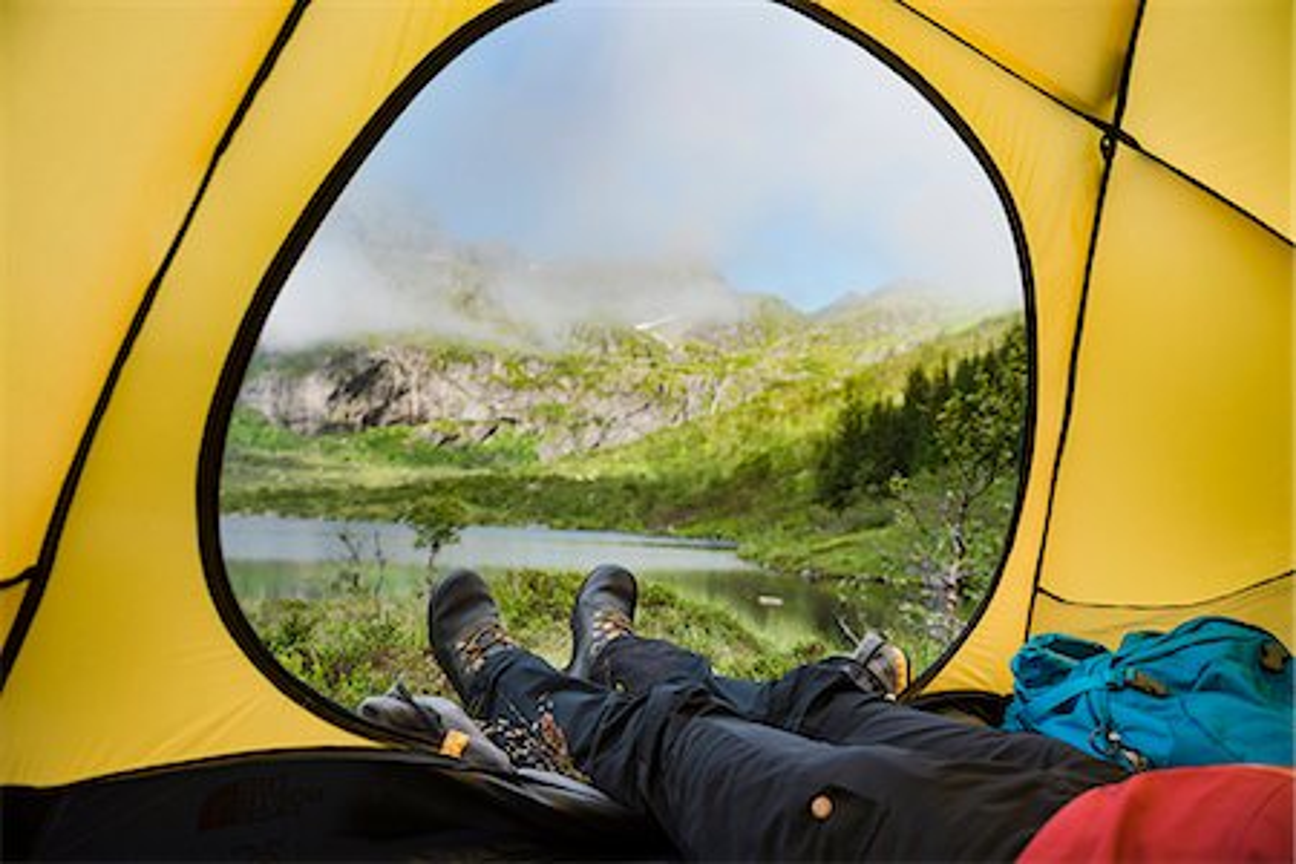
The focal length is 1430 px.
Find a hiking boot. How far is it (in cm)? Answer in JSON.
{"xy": [465, 629], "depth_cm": 275.4}
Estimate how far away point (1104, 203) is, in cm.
277.8
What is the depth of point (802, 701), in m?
2.29
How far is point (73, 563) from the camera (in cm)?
238.6
